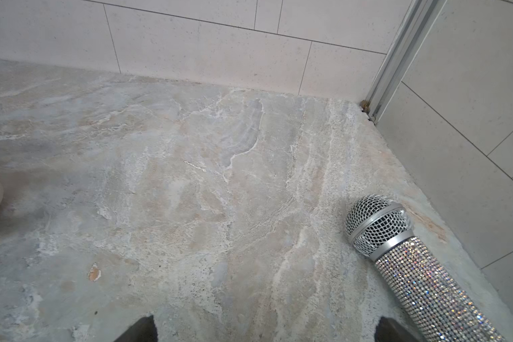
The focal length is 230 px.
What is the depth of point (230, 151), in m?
0.275
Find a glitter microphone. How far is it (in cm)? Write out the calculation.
Position in the image: (460, 334)
Endpoints: (414, 322), (459, 286)
Span in the image = √((459 - 414)² + (322 - 286)²) = 58 px
Actual span ≈ 3.9 cm
Depth = focal length · actual span / span in the image = 230 · 3.9 / 58 = 15.5 cm
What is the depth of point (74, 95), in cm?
30.0
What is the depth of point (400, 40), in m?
0.357
